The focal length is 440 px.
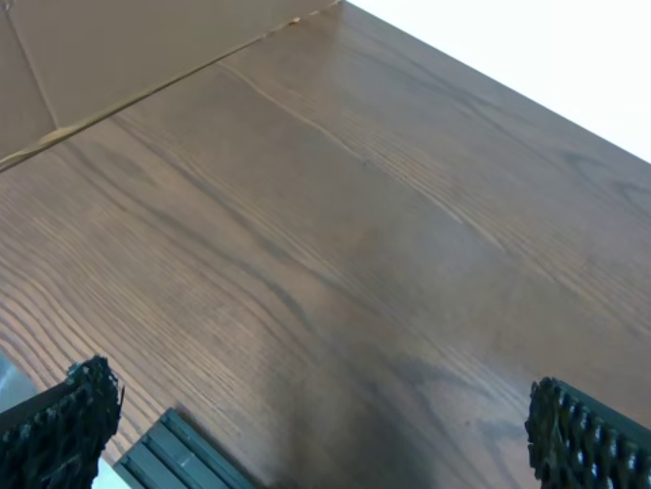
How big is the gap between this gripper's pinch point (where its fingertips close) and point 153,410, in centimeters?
34.5

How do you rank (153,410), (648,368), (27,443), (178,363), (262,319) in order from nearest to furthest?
1. (27,443)
2. (153,410)
3. (178,363)
4. (262,319)
5. (648,368)

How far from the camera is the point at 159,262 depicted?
46.9 centimetres

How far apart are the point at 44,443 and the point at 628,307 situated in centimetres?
61.6

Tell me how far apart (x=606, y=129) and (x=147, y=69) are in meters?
0.716

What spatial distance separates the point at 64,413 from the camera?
8.2 cm

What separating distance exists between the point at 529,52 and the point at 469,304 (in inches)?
18.61

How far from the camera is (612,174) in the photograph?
672 millimetres

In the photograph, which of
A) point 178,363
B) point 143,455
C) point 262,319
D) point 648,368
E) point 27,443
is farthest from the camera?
point 648,368

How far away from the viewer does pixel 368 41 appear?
2.580ft

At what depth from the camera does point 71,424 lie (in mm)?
85

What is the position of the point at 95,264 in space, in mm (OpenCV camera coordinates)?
(-240, 20, 457)

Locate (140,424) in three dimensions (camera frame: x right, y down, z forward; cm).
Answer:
(-16.0, 15.5, 37.7)

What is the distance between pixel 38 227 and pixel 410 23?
0.695m

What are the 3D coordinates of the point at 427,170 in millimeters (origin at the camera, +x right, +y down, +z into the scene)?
(143, -103, 615)

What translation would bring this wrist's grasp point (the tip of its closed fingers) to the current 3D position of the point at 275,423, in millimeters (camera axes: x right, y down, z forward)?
(-43, 127, 300)

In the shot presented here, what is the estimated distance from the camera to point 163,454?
35.4 centimetres

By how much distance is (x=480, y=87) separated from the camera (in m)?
0.756

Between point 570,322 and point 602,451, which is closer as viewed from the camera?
point 602,451

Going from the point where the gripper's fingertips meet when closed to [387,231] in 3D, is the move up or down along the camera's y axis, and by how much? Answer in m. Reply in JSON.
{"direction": "up", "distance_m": 0.050}

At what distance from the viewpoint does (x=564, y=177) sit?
0.653 m

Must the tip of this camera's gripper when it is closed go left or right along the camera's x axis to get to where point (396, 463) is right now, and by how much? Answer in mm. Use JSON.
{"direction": "right", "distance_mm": 65}

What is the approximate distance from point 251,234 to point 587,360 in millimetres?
397

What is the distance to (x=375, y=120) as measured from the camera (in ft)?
2.169

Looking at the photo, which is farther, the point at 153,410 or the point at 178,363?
the point at 178,363

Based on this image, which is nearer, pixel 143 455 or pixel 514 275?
pixel 143 455

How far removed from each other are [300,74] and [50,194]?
0.402 metres
